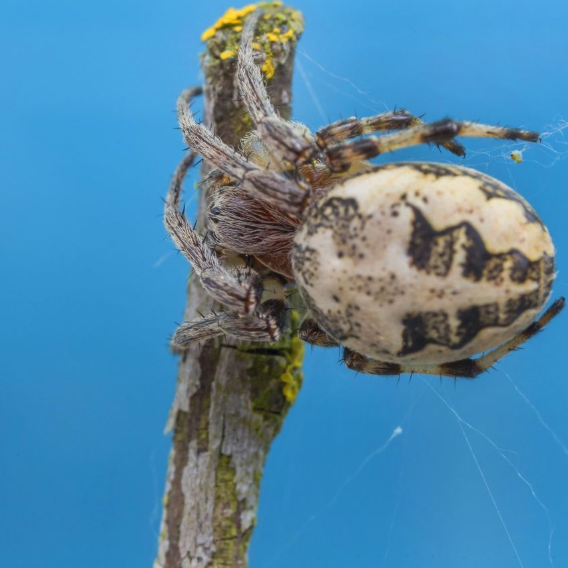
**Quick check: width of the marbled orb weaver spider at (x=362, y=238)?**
0.9 centimetres

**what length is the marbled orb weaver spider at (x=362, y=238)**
1.6 centimetres

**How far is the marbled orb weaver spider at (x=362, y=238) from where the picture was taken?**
3.3 centimetres

